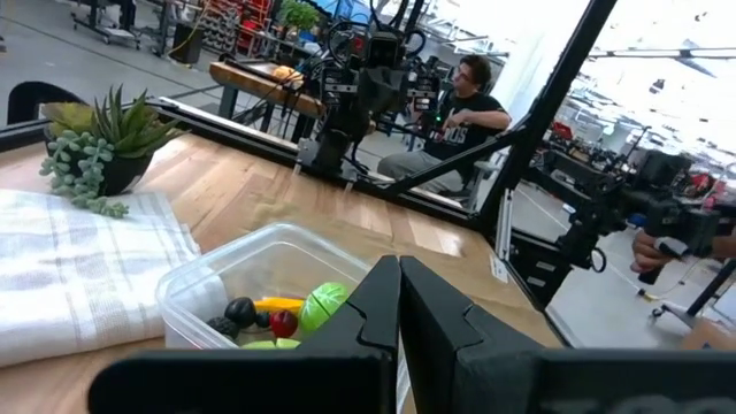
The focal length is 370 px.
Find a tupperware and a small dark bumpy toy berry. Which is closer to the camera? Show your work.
Tupperware: at (274, 263), depth ≈ 35.9 cm
Small dark bumpy toy berry: at (242, 308), depth ≈ 30.5 cm
Depths: 30.5 < 35.9
Closer to the camera: small dark bumpy toy berry
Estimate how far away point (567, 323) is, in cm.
254.8
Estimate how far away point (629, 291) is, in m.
3.67
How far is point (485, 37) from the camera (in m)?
4.07
